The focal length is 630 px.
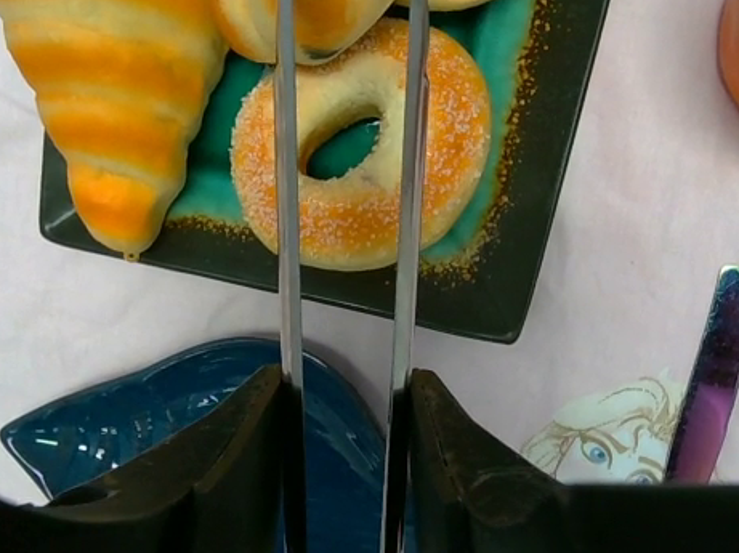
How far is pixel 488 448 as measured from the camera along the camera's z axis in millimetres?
93

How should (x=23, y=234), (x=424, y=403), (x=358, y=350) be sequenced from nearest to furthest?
(x=424, y=403)
(x=358, y=350)
(x=23, y=234)

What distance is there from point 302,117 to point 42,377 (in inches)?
7.52

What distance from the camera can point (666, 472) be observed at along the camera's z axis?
258 millimetres

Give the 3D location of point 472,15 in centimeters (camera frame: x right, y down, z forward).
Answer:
(3.7, -9.4, 23.3)

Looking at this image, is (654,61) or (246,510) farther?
(654,61)

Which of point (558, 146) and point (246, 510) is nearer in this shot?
point (246, 510)

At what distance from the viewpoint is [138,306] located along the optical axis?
289 mm

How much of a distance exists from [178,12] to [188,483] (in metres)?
0.19

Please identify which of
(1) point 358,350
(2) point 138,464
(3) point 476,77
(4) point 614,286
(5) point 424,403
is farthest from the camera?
(1) point 358,350

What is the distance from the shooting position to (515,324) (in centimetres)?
24.8

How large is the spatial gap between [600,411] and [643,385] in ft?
0.07

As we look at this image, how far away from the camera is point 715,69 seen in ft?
0.77

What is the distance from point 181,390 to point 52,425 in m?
0.07

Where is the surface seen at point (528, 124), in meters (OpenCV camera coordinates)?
(0.059, -0.056, 0.236)

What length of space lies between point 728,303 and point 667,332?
2.5cm

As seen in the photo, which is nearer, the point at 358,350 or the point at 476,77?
the point at 476,77

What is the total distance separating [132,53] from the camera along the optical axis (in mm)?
216

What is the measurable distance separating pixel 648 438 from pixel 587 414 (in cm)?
2.7

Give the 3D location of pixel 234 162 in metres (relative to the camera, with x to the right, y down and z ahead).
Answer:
(-0.049, -0.041, 0.231)

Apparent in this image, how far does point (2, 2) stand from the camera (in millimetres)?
215

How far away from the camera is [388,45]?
8.48 inches

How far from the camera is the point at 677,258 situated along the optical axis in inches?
9.63
